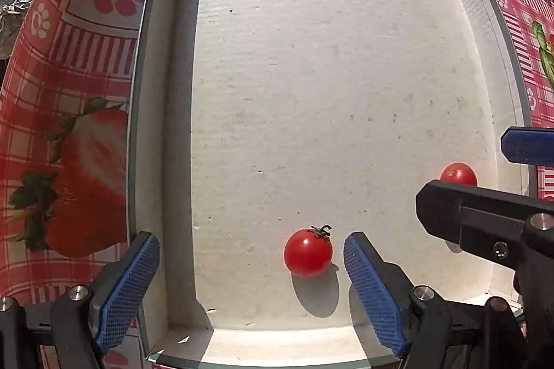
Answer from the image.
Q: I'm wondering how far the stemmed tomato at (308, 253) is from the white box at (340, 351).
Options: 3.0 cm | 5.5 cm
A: 5.5 cm
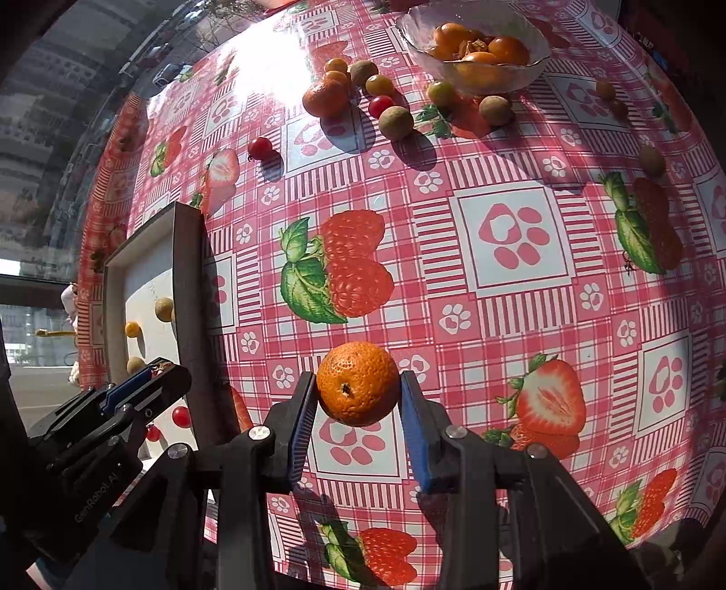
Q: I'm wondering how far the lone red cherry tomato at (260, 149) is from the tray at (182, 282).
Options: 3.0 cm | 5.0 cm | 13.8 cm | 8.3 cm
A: 13.8 cm
